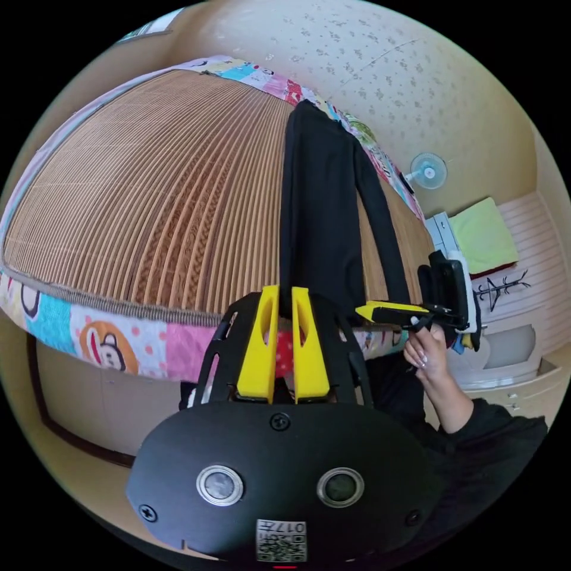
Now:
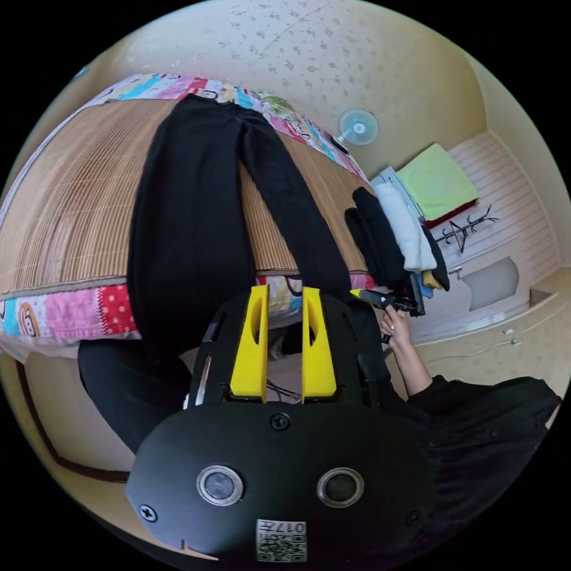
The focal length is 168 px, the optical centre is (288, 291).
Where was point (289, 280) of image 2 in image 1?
[393, 335]
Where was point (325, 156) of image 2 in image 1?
[401, 199]
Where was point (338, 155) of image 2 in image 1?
[407, 197]
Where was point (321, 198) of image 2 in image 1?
[405, 252]
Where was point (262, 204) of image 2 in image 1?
[380, 261]
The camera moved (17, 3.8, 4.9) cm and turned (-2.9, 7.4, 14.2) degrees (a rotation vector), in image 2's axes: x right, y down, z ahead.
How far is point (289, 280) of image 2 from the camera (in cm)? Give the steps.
In image 1: (393, 335)
Lens distortion: too large to triangulate
Depth ≈ 25.1 cm
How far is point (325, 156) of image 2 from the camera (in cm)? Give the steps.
In image 1: (401, 199)
Lens distortion: too large to triangulate
Depth ≈ 63.3 cm
